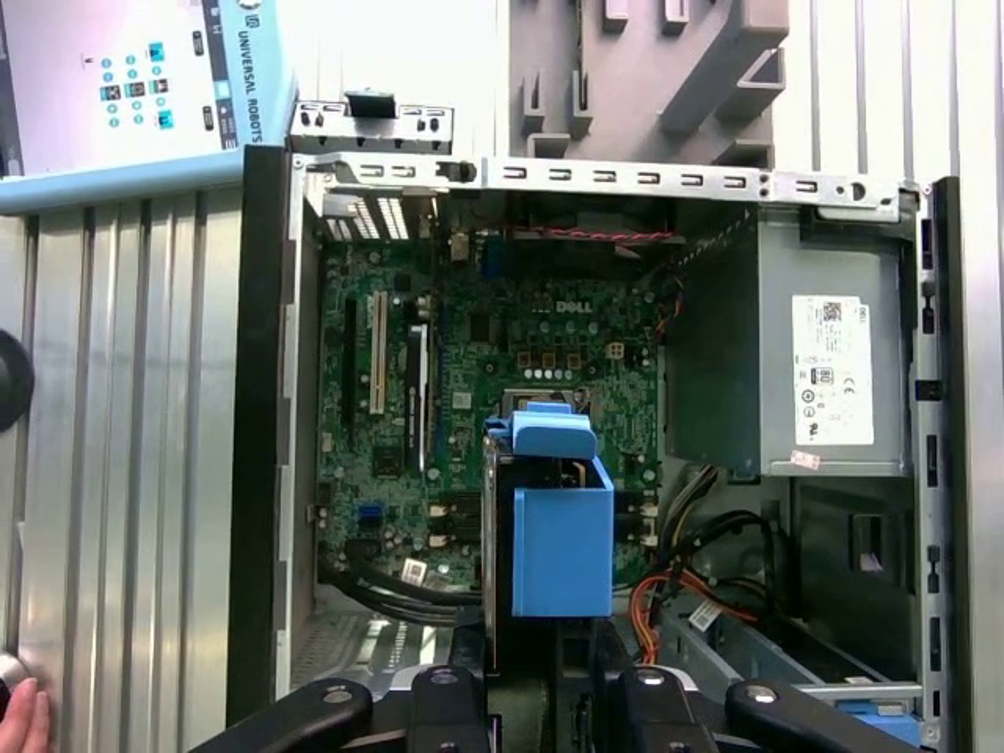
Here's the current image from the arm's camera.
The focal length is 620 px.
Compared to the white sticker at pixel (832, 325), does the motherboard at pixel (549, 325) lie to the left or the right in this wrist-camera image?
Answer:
left
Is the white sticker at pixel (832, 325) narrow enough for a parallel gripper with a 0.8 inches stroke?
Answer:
no
